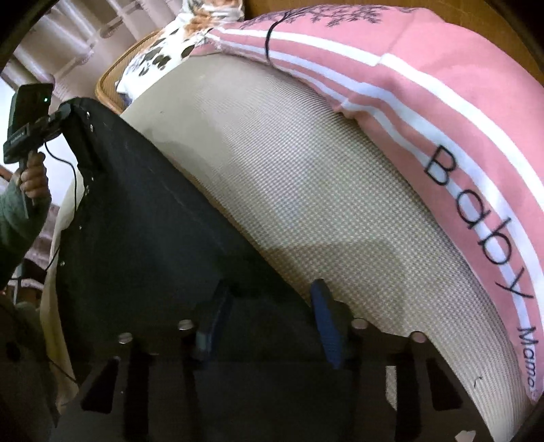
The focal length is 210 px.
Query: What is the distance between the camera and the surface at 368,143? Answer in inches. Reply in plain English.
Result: The z-distance from the camera to the surface at 368,143 is 5 in.
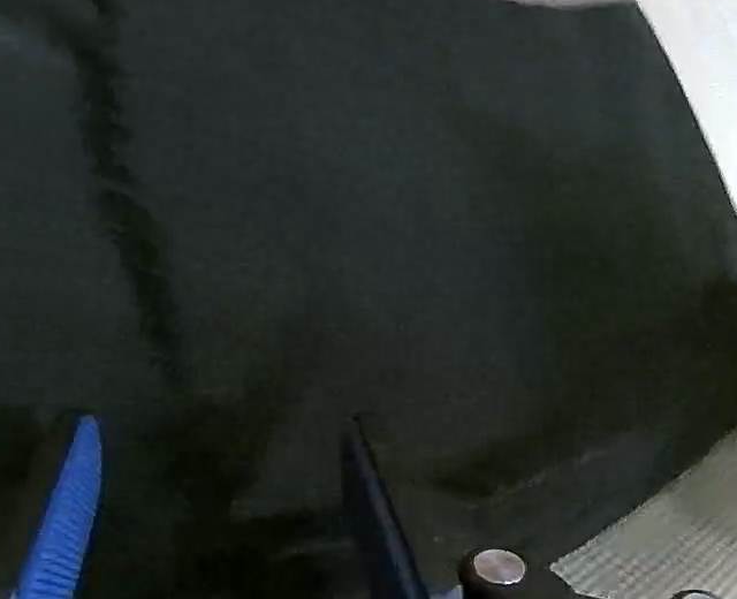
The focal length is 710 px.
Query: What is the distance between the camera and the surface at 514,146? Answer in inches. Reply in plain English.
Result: The z-distance from the camera to the surface at 514,146 is 10 in.
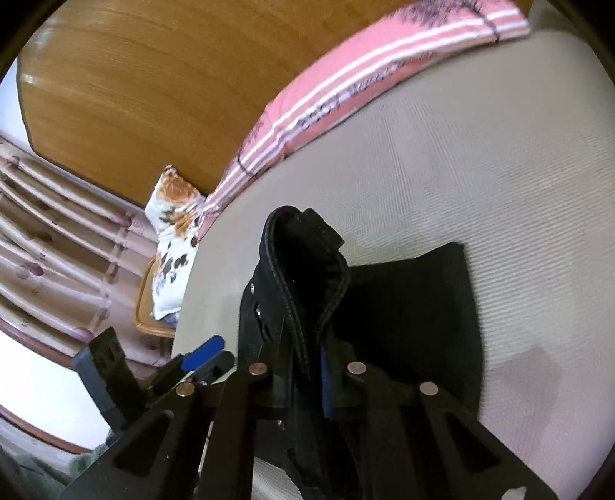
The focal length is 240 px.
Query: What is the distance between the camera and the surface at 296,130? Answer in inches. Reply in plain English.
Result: The z-distance from the camera to the surface at 296,130 is 16 in.
